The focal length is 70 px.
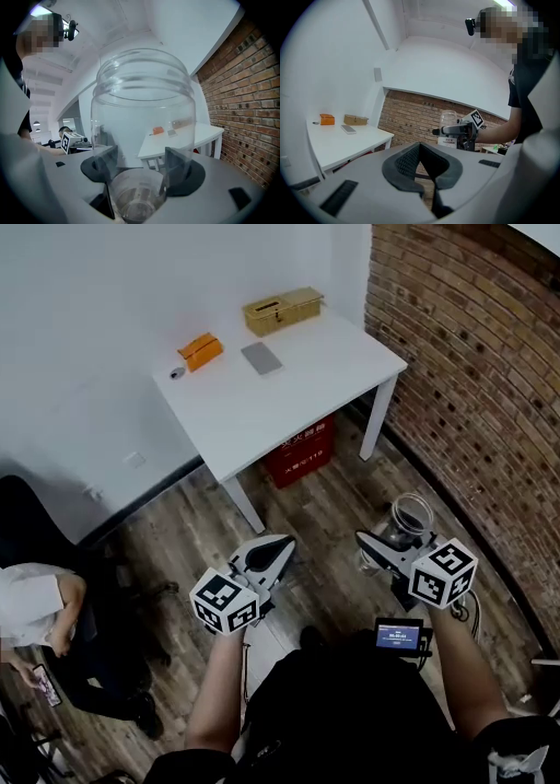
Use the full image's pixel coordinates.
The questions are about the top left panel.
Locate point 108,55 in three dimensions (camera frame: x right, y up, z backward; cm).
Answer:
(-74.5, 133.0, -117.3)

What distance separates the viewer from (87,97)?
1366mm

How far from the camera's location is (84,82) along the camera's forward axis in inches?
52.94

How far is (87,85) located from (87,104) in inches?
19.12

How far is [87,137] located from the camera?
1.386m

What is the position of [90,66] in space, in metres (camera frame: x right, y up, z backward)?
(-1.312, 1.222, -1.302)

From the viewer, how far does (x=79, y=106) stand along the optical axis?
4.786 feet

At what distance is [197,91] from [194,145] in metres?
0.773

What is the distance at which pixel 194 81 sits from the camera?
0.745m

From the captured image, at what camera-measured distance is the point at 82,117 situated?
1.429 m

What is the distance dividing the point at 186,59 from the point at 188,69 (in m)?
0.133

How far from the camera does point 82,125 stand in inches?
56.32

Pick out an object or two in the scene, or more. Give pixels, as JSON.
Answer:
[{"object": "clear cup", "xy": [144, 109]}]

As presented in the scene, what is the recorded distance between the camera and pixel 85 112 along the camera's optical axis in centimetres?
139.1
